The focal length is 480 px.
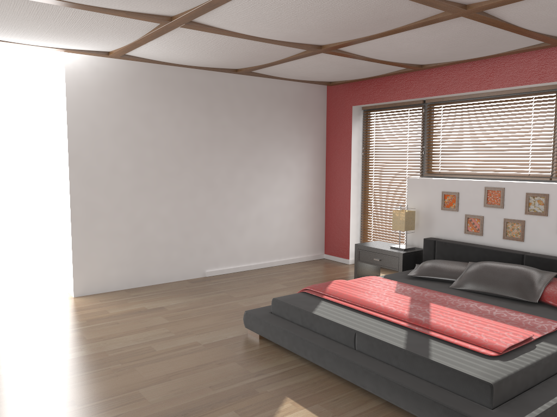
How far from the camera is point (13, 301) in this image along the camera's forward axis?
4734mm

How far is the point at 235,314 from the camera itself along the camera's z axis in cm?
438

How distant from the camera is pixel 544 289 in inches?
146

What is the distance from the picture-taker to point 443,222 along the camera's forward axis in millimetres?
5172

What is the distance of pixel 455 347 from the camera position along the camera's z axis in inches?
111

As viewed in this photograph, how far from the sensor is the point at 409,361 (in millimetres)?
2749

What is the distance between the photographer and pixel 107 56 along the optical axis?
4.55m

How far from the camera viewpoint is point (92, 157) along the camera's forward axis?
16.0 ft

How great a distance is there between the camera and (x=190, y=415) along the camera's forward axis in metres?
2.64

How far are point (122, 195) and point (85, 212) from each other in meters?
0.41

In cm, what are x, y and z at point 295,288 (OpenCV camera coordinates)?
(18, 87, 528)

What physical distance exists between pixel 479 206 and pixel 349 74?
1.95 metres

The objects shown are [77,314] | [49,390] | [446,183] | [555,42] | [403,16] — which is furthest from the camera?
[446,183]

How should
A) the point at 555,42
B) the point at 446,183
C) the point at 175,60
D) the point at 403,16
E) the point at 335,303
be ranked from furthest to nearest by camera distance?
the point at 446,183 → the point at 175,60 → the point at 555,42 → the point at 335,303 → the point at 403,16

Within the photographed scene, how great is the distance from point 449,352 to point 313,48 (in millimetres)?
2712

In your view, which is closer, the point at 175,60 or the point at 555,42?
the point at 555,42

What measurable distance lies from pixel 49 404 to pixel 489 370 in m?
2.43

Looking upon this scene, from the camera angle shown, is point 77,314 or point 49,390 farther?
point 77,314

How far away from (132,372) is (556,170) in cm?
406

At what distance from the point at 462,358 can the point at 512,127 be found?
306 centimetres

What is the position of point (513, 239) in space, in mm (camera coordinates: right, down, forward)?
(2220, 296, 4562)

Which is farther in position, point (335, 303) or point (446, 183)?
point (446, 183)

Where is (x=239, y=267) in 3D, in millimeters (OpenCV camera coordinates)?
(-492, 743, 6020)
